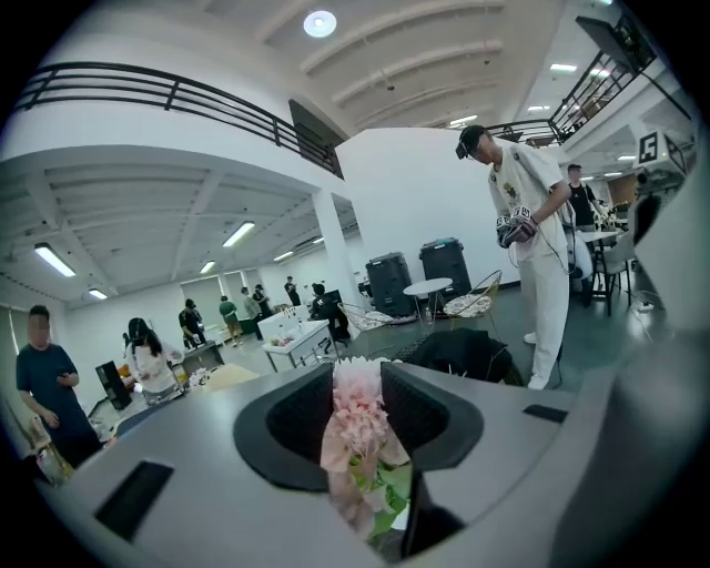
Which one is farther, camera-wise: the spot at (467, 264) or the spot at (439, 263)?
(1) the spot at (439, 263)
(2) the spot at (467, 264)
(2) the spot at (467, 264)

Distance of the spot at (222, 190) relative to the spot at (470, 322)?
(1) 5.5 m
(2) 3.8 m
(2) 3.8 m

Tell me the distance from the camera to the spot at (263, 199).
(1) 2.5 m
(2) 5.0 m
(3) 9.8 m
(1) 2.5 m

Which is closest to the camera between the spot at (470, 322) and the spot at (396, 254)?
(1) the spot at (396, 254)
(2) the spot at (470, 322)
(2) the spot at (470, 322)

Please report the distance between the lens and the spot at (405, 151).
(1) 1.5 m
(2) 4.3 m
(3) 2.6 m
(3) 2.6 m

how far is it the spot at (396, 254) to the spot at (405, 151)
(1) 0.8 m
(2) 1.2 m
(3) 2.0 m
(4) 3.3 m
(3) 2.0 m

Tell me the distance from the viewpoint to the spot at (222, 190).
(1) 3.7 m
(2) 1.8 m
(2) 1.8 m

